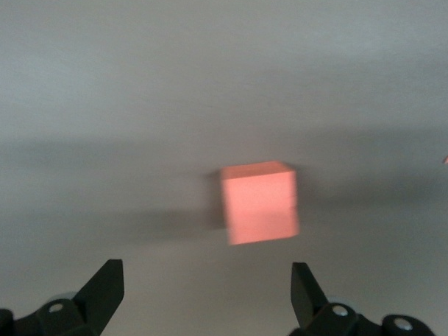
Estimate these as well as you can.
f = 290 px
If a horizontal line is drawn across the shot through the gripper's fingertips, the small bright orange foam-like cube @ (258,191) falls above it.
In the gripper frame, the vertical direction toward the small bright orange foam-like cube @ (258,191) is up.
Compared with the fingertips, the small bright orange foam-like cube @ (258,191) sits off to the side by 3.9 centimeters to the right.
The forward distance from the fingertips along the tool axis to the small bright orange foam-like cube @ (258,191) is 9.1 centimeters.
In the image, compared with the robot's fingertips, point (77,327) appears lower.
